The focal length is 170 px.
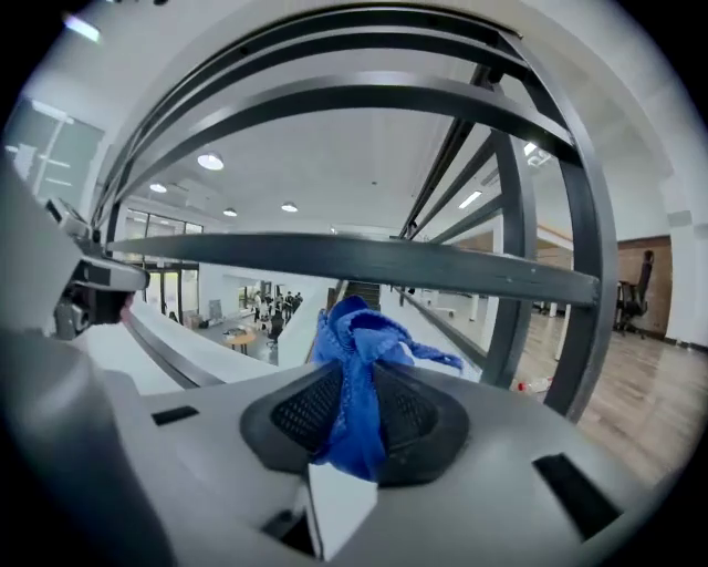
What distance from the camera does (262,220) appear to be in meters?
7.046

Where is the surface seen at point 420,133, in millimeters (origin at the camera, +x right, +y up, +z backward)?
(1529, 3350, -2973)

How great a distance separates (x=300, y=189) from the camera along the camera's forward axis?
6186mm

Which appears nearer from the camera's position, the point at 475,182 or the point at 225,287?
the point at 475,182

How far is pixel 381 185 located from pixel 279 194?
424.3 centimetres

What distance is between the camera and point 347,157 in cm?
436.0

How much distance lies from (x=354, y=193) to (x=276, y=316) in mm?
5812

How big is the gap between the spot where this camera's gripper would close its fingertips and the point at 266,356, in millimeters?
6574

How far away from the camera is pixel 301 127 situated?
317.0 centimetres

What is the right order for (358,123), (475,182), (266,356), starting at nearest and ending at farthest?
(358,123) → (475,182) → (266,356)

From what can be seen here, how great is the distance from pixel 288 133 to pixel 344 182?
9.559 ft

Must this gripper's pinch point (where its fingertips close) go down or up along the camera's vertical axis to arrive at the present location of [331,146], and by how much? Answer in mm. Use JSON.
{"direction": "up", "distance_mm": 3716}

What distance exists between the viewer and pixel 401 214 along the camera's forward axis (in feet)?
20.542

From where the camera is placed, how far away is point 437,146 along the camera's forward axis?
3.047 meters

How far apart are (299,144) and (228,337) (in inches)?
238.98

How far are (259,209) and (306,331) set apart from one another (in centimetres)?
651.5

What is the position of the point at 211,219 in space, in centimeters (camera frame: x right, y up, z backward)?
(-679.0, 282.3, -629.5)

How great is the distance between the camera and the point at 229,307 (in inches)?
312.92

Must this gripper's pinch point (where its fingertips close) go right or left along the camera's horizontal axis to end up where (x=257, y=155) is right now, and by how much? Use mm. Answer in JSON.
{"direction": "left", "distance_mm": 3007}

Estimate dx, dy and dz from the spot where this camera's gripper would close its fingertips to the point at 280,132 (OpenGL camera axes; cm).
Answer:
(-188.2, 380.1, -313.8)

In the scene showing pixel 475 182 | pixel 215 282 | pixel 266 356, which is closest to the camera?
pixel 475 182

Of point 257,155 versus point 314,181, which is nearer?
point 257,155

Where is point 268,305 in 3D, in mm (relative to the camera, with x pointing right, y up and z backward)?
(-4787, -1447, -8637)

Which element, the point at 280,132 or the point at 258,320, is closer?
the point at 280,132

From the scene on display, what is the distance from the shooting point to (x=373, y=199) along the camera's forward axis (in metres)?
6.159

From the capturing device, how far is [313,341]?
349.9 cm

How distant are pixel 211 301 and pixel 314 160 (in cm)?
791.2
